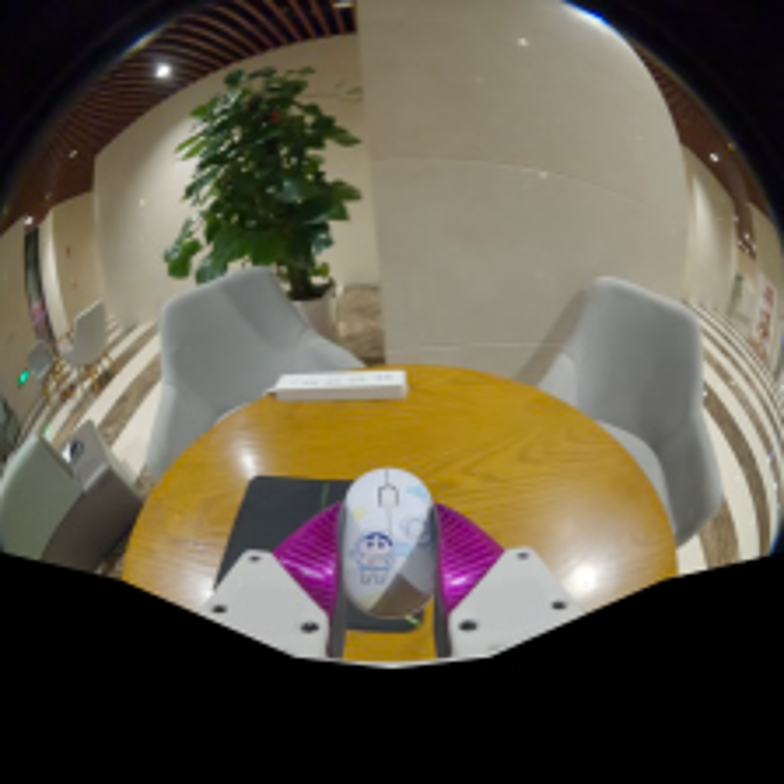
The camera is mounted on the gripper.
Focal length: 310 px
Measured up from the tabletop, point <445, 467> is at 0 in.
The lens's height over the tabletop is 13 in.
